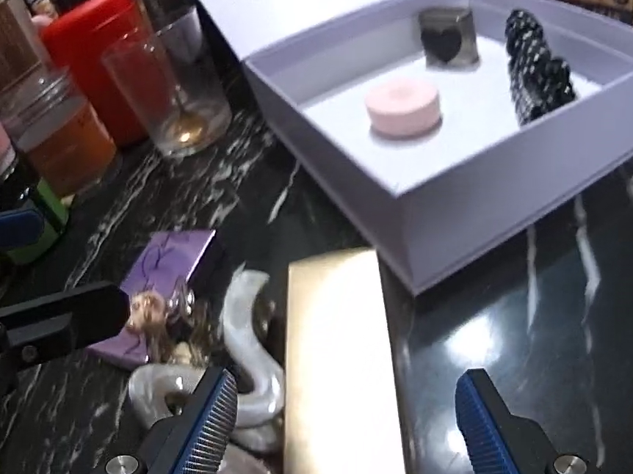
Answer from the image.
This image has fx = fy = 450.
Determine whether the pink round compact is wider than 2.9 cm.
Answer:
Yes
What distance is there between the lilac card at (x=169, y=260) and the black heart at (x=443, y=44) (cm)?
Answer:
roughly 26.5 cm
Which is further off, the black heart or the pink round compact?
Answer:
The black heart.
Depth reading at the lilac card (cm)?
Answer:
The depth is 24.7 cm.
